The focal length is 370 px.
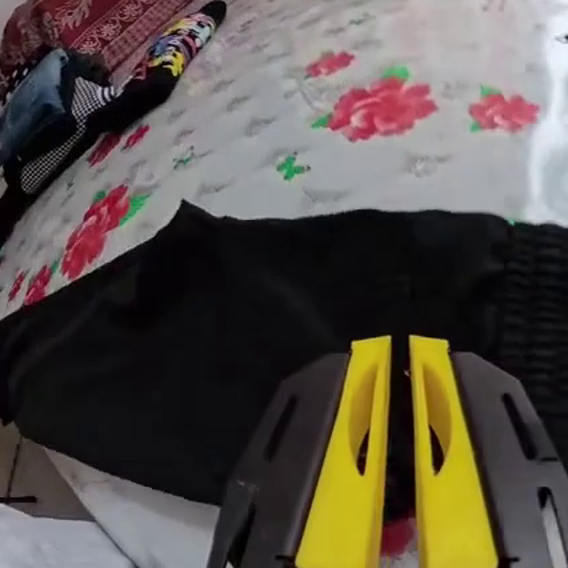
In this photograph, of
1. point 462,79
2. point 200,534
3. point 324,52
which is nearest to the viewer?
point 200,534

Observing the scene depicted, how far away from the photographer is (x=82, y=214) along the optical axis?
768 millimetres

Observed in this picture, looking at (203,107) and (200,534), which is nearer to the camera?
(200,534)

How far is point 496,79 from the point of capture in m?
0.388

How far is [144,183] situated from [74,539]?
1.821 feet

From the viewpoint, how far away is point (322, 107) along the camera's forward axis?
50.8 centimetres

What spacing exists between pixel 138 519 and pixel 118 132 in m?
0.913

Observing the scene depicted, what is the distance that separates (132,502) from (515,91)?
0.632m

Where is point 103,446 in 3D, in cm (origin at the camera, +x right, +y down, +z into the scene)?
(-21.3, 17.0, 38.0)

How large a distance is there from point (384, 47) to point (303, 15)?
1.184ft

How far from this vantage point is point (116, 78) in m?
1.365

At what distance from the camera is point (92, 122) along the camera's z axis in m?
0.907

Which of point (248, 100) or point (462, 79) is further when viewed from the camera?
point (248, 100)

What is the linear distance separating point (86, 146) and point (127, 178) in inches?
17.14

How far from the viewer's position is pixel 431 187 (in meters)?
0.348

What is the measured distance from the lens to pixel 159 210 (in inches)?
22.62

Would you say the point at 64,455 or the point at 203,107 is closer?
the point at 64,455

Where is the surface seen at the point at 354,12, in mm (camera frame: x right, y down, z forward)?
(107, -563, 665)

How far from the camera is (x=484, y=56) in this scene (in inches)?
16.62

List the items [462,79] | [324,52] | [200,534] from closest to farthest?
[200,534] → [462,79] → [324,52]

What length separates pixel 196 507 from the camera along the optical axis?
0.994ft

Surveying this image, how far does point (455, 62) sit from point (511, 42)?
0.324 ft

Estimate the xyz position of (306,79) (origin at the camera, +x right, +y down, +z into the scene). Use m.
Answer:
(0.021, -0.336, 0.577)
